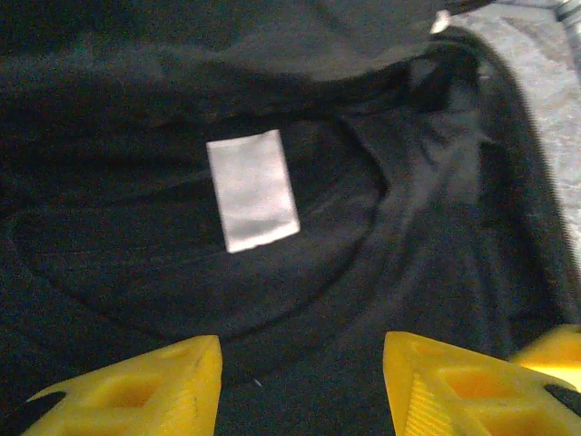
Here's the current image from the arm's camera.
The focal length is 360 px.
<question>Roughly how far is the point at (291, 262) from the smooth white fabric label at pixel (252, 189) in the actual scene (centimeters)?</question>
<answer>~3.7 cm.</answer>
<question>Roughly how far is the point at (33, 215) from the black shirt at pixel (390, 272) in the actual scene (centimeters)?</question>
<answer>~15.9 cm.</answer>
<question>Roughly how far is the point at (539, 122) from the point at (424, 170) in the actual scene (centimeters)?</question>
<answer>~33.4 cm.</answer>
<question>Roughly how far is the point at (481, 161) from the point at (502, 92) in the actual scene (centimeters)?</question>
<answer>~4.5 cm.</answer>
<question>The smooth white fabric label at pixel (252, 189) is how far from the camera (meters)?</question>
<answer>~0.150 m.</answer>
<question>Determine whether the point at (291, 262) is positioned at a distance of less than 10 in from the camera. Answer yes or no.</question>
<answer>Yes.</answer>
